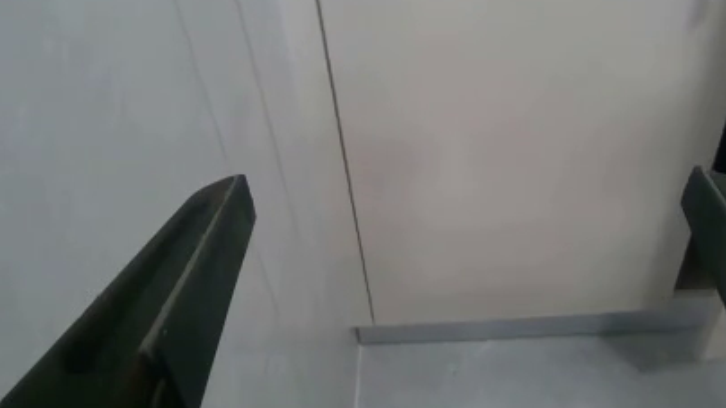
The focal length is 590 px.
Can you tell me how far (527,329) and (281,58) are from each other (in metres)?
0.579

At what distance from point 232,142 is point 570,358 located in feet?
2.202

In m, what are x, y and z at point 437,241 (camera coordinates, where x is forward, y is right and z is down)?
(0.705, 0.091, 0.046)

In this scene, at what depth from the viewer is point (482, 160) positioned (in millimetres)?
624

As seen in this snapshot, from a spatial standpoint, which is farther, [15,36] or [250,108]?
[250,108]

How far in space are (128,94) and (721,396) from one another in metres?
0.866

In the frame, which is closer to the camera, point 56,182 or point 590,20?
point 56,182

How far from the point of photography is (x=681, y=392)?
2.599ft

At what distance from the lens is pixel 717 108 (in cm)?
56.8

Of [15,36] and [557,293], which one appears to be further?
[557,293]

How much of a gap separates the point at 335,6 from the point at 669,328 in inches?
28.09

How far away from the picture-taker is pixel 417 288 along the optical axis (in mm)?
760

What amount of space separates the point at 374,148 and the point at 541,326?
0.438 m

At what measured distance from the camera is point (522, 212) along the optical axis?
2.199 ft

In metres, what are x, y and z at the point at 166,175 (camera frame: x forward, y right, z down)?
(0.290, -0.092, -0.013)

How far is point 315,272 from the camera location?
0.601 m

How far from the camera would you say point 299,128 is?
0.559 meters

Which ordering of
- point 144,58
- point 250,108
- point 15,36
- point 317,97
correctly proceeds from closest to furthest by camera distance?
point 15,36, point 144,58, point 250,108, point 317,97

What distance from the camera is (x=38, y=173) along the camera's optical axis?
0.657ft

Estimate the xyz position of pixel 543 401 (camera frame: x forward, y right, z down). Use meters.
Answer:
(0.806, 0.257, 0.282)

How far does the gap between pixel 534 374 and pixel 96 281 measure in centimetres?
74.0

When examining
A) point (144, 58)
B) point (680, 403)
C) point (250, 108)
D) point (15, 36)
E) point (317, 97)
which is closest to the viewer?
point (15, 36)

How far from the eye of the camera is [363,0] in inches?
20.47
